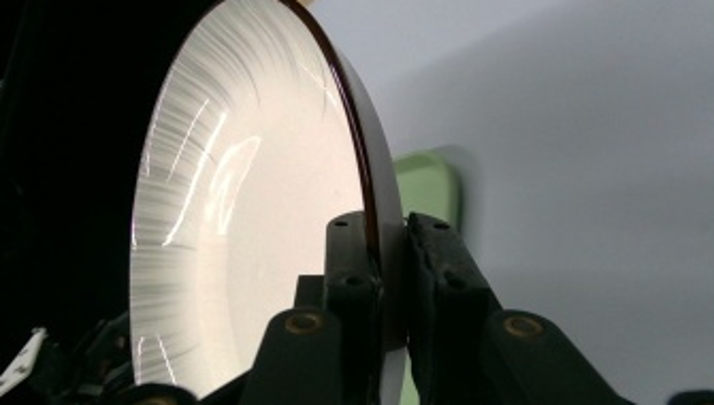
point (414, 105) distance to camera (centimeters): 32.2
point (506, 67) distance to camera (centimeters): 26.0
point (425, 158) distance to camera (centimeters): 28.6
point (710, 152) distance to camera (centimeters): 17.2
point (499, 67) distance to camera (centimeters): 26.4
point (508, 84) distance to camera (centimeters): 25.6
